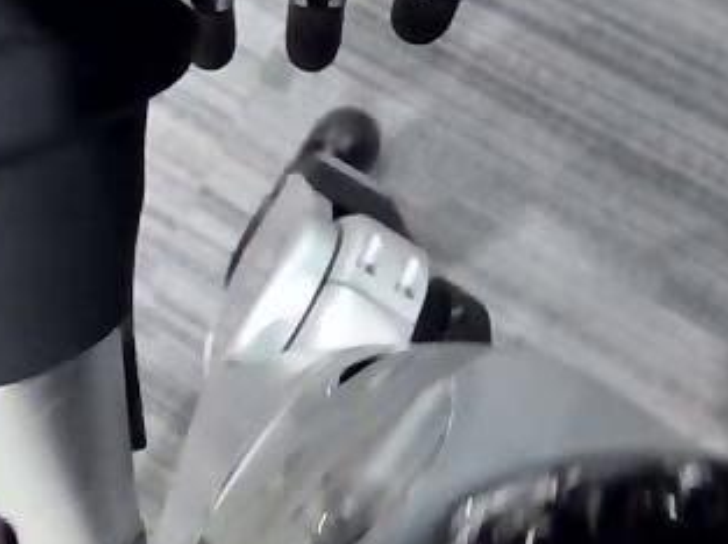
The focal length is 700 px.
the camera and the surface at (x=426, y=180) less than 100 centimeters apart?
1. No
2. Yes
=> 2
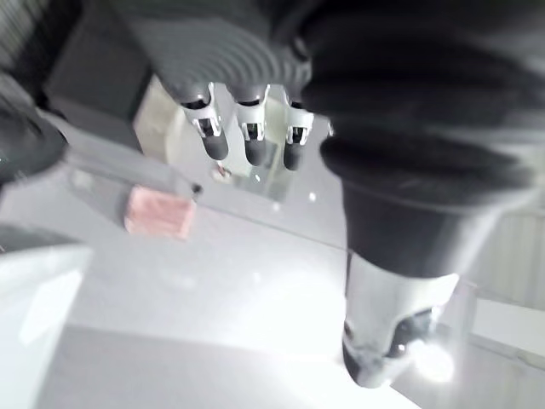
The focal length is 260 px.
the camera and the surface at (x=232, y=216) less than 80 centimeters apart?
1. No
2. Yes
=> 1
